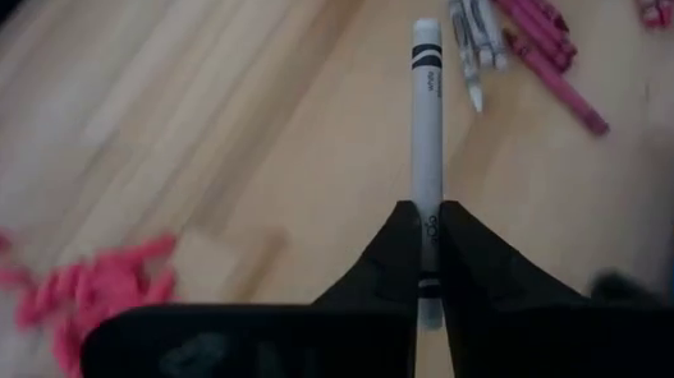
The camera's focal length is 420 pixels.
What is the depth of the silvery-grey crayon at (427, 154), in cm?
10.9
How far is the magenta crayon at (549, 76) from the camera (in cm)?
27.3
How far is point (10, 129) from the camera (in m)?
0.307
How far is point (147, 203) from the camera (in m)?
0.275
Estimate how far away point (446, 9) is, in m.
0.294
